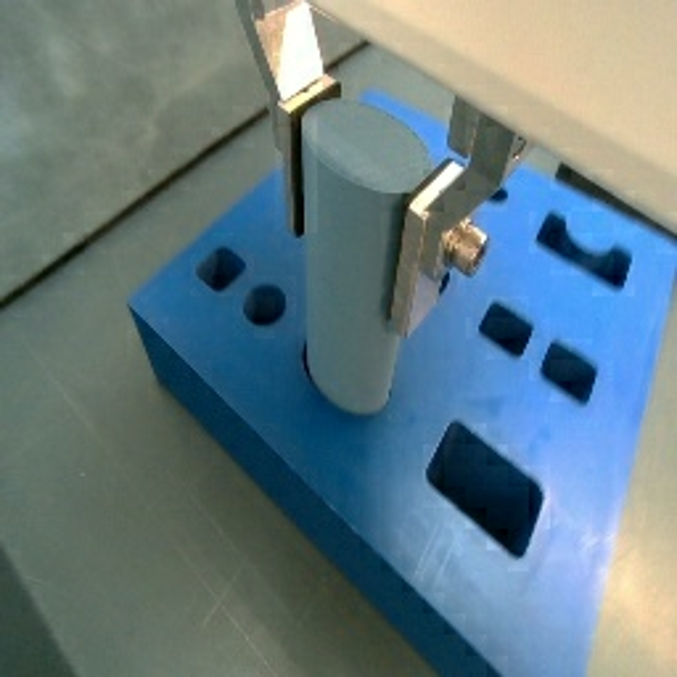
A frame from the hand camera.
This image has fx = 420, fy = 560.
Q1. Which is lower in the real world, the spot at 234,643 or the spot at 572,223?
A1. The spot at 234,643.

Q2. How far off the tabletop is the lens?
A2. 8.2 in.

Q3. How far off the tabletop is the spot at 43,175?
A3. 1.4 in.

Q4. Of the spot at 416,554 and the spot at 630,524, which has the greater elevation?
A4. The spot at 416,554.

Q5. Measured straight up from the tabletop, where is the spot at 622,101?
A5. 7.1 in.

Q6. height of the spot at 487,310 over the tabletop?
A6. 1.8 in.

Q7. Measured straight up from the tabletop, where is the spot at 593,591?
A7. 2.0 in.

